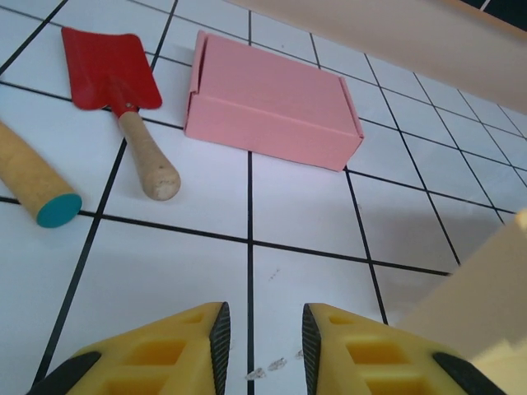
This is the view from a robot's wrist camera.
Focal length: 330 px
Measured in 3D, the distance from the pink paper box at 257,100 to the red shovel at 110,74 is 12.3 centimetres.
